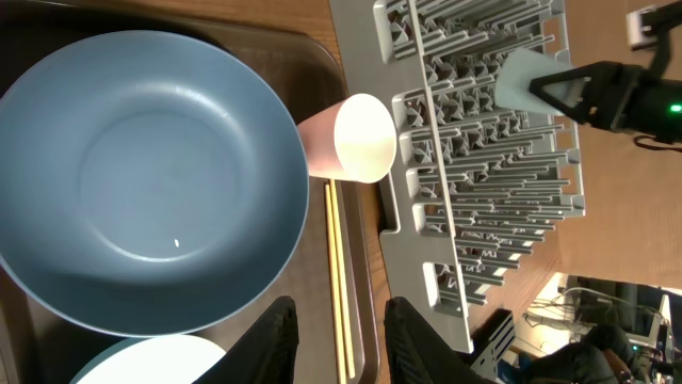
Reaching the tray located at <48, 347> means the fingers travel 190 millimetres to the left, 115 millimetres down and 84 millimetres forward.
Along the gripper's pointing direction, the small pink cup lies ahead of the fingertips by 238 millimetres.
